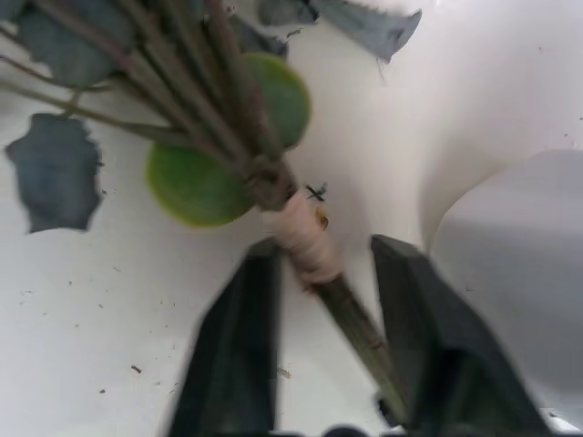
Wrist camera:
### Say the depth of pixel (x=504, y=97). Report lengths in inches. Reply in plain English.
The image puts pixel (x=504, y=97) at a depth of 5.0 in.

### What depth does the camera see pixel (x=357, y=106) at (inches)? Reply in plain English.
Pixel (x=357, y=106) is at a depth of 4.5 in.

### How far into the scene is pixel (x=176, y=117), counting from the camera (inches)? Reply in plain English.
The distance between the lens and pixel (x=176, y=117) is 3.0 in.

### Which is more close to camera, pixel (x=424, y=113) or pixel (x=139, y=91)? Reply in plain English.
From the camera's viewpoint, the closer of pixel (x=424, y=113) and pixel (x=139, y=91) is pixel (x=139, y=91).

### Measure pixel (x=10, y=410) to pixel (x=504, y=97), straight line. Report lengths in inches. Reply in plain English.
A straight line from pixel (x=10, y=410) to pixel (x=504, y=97) would be 7.3 in long.

### i need the depth for pixel (x=10, y=410)
Report lengths in inches. Reply in plain English.
Seen from the camera, pixel (x=10, y=410) lies at a depth of 3.9 in.

### Work out how far pixel (x=171, y=239) is from the camera's viewpoint. Report lengths in inches. Reply in plain English.
Measured from the camera, pixel (x=171, y=239) is 4.1 in away.

